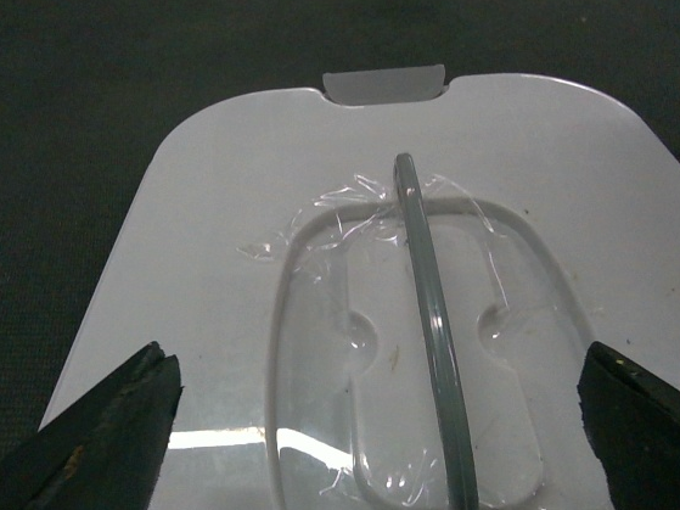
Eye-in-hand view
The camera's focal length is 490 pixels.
The point at <163, 56> appears at a camera distance of 14.2 inches.
Comparing how far the point at <629, 43> and the point at <280, 29> are from the camera, the nearer is the point at <629, 43>.
Between the point at <29, 127> and the point at <611, 302>, the lens is nearest to the point at <611, 302>.
